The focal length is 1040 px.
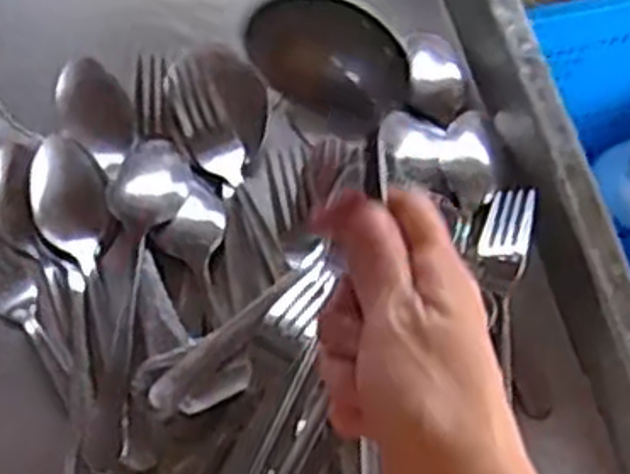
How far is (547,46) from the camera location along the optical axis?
100.2cm

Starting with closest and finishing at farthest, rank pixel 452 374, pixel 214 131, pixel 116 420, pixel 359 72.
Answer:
pixel 452 374, pixel 359 72, pixel 116 420, pixel 214 131

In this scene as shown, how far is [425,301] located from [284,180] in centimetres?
18.6

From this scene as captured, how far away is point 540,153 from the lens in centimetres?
55.5

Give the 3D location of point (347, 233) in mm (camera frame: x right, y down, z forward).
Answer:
(12, -1, 401)

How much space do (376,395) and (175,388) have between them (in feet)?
0.504

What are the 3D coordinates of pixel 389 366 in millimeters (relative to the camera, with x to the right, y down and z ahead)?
(26, 46, 367)

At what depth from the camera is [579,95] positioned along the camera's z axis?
1.085 meters

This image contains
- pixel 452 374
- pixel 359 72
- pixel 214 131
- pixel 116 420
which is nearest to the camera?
pixel 452 374

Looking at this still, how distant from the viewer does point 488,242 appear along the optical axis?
53.2cm

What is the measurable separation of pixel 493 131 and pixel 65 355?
0.261 m

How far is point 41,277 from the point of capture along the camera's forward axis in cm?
54.0

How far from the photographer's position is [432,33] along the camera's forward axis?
2.014 feet

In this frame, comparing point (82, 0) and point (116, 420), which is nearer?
point (116, 420)

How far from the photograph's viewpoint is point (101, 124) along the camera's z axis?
561mm

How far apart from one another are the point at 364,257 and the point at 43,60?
11.15 inches

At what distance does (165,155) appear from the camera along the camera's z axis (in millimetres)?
569

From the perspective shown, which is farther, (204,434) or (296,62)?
(204,434)

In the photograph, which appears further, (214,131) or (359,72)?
(214,131)

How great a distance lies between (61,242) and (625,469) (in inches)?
12.02

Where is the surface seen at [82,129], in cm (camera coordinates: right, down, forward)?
(-12.4, -5.7, 55.6)

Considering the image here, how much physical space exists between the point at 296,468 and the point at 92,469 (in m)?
0.098

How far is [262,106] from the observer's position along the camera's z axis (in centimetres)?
57.4
